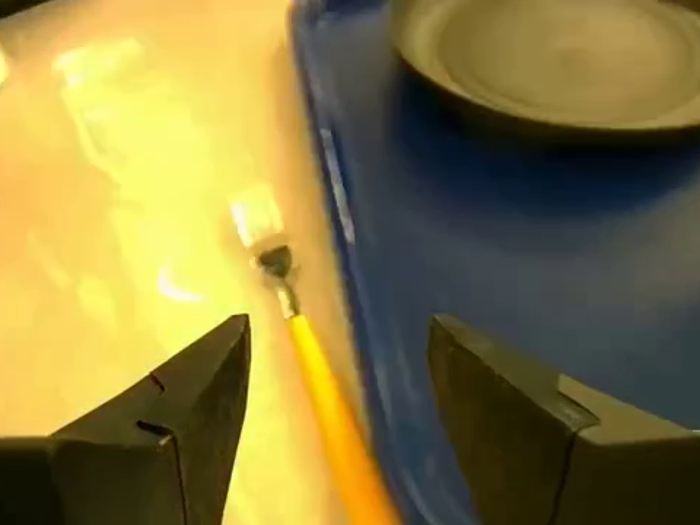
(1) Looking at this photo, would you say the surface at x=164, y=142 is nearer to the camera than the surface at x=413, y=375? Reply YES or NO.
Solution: NO
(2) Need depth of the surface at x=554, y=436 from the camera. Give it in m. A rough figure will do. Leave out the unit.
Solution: 0.07
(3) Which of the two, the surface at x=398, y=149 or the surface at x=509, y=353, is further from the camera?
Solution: surface at x=398, y=149
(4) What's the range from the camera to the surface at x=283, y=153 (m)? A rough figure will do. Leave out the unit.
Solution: 0.32
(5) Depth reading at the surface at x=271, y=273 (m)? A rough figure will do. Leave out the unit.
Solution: 0.26
